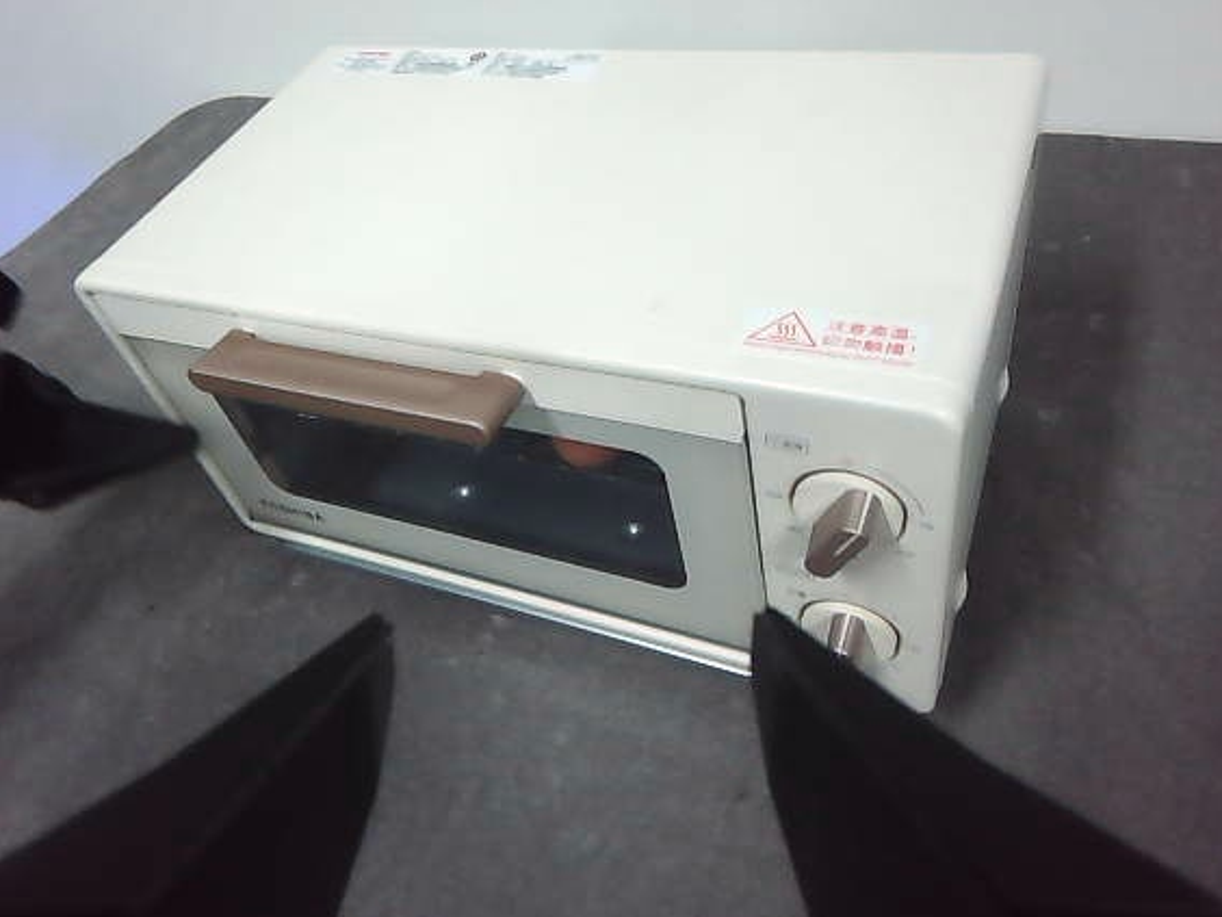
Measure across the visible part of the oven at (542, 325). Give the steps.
Actual size ~ 27.0 cm
Opposite edges: (488, 602), (596, 53)
Size in the image = sqrt((596 - 488)**2 + (602 - 53)**2) = 560 px
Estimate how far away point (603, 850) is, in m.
0.409
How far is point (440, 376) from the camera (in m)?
0.349
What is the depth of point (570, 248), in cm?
36.2
